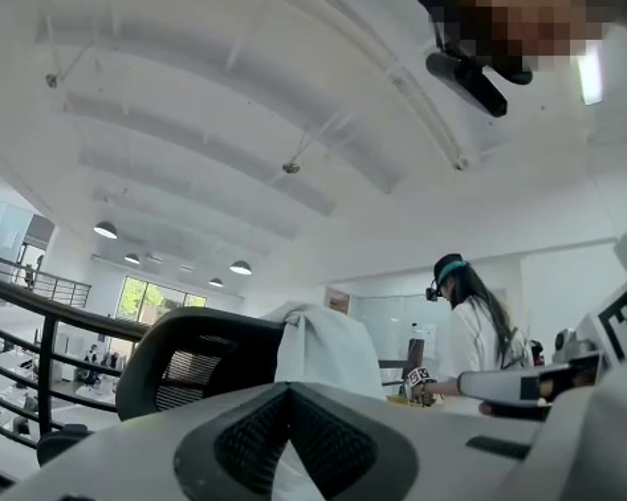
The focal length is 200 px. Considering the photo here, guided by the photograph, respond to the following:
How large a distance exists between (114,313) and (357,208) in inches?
341.66

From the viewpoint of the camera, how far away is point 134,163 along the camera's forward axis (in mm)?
3207

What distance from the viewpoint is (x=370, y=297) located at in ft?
17.14

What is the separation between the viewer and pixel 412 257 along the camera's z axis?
267.2cm

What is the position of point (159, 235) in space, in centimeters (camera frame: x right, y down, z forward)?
(-485.8, -63.4, 532.2)

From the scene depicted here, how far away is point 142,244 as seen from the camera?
18.471ft

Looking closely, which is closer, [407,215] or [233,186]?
[407,215]

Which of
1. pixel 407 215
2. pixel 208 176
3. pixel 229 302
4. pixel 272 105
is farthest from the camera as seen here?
pixel 229 302

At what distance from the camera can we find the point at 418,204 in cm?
287.9

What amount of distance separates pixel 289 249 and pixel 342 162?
2963mm

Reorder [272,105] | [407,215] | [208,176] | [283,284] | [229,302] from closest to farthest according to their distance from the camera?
[272,105]
[407,215]
[208,176]
[283,284]
[229,302]

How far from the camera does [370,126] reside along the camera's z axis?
2527 millimetres

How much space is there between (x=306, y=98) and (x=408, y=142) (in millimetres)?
1472

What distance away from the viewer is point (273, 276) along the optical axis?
5.83m

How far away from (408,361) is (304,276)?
2969mm

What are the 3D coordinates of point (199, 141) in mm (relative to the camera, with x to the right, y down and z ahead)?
(-1924, -1999, 3021)

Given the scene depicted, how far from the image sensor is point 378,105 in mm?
2225

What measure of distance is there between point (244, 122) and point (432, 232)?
310.1 cm

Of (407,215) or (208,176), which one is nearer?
(407,215)

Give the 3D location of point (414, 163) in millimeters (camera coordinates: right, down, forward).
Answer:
(1548, -1348, 2904)

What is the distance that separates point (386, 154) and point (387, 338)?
3.88 m

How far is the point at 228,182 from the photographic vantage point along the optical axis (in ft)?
12.91

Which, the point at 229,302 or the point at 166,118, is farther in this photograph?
the point at 229,302
